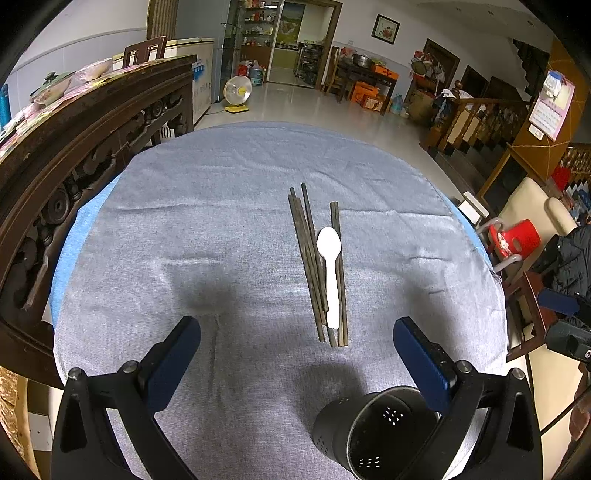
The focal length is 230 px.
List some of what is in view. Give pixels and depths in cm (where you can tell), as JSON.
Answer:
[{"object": "grey-blue cloth", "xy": [222, 222], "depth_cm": 27.8}, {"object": "carved dark wooden sideboard", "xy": [74, 148]}, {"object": "red stool", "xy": [517, 236]}, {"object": "dark perforated utensil holder", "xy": [373, 428]}, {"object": "white plastic spoon", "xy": [331, 266], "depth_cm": 26.4}]

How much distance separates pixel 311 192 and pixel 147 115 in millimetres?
506

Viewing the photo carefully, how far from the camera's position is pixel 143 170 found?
1.041 ft

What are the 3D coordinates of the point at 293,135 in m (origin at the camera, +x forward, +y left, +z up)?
(0.476, -0.001, 0.275)

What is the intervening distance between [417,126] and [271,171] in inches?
169.55

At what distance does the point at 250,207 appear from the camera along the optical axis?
0.303 metres

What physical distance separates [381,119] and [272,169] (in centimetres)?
362.7

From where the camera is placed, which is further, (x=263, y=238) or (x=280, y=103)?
(x=280, y=103)

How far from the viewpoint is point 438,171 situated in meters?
2.137

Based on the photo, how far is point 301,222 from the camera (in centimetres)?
30.4

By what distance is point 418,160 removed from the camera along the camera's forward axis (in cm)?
216.6

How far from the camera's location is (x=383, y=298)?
25.4 cm

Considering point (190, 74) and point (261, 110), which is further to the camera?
point (261, 110)

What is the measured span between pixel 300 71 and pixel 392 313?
506.4cm

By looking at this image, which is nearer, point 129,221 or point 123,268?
point 123,268

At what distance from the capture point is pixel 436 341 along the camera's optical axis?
228 millimetres

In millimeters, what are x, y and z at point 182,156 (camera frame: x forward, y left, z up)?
(356, 205, 181)

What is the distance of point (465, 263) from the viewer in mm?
328
